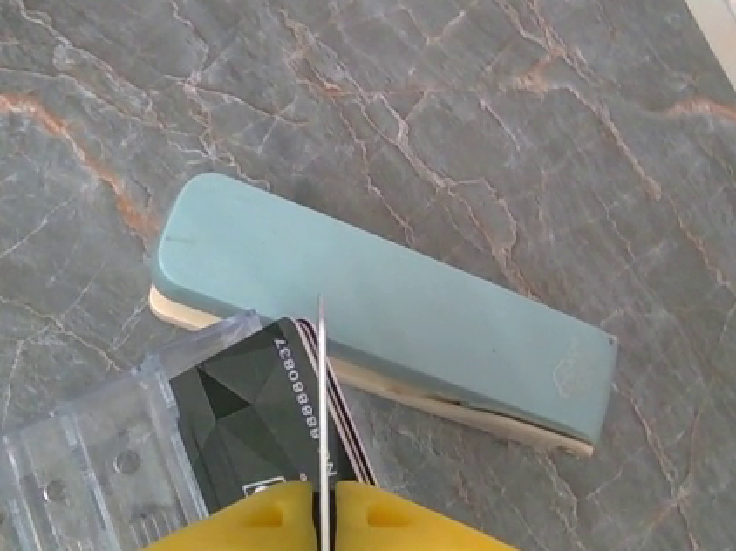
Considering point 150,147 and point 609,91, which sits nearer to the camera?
point 150,147

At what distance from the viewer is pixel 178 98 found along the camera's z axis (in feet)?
0.81

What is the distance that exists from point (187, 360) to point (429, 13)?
0.19 m

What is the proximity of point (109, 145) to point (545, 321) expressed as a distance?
16.1 centimetres

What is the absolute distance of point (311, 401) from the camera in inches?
4.94

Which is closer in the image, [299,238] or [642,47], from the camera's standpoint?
[299,238]

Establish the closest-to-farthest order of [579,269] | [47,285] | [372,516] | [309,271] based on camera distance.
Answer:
[372,516]
[309,271]
[47,285]
[579,269]

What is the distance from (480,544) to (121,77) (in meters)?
0.22

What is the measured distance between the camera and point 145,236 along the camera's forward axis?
0.23m

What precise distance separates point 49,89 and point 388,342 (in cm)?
15.8

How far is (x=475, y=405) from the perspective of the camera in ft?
0.68

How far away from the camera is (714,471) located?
0.847ft

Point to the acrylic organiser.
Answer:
[61,478]

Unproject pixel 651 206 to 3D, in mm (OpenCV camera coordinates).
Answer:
(112, -27, 275)

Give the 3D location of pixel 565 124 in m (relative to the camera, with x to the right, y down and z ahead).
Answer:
(0.079, -0.060, 0.276)

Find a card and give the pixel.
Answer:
(321,374)

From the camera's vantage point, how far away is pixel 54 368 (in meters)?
0.22

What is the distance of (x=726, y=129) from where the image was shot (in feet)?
0.95

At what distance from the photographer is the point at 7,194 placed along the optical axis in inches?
9.01
